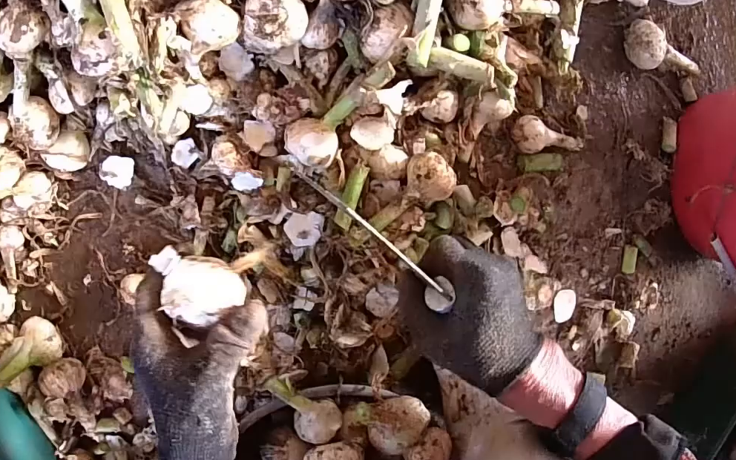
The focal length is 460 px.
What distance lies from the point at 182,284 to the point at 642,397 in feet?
1.920

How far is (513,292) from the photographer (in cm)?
28.3

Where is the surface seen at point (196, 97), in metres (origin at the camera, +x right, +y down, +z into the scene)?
(-0.147, -0.119, 0.369)

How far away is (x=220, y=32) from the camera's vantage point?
1.087ft

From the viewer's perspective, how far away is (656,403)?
0.511 m

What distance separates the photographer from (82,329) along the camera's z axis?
458 millimetres

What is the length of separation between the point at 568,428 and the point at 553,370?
0.139 ft

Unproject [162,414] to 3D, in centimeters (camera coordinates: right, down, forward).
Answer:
(-11.7, 10.8, 23.0)

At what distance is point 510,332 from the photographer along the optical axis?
28.1 centimetres

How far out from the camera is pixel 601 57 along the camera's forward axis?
1.493 feet

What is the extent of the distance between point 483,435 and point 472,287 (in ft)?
0.550

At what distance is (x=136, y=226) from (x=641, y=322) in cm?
61.4

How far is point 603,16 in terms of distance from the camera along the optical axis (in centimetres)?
44.9

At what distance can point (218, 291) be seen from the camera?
0.258m

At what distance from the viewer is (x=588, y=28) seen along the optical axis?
0.451 m

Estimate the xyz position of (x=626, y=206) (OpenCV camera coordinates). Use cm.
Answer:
(30.7, -3.0, 47.5)
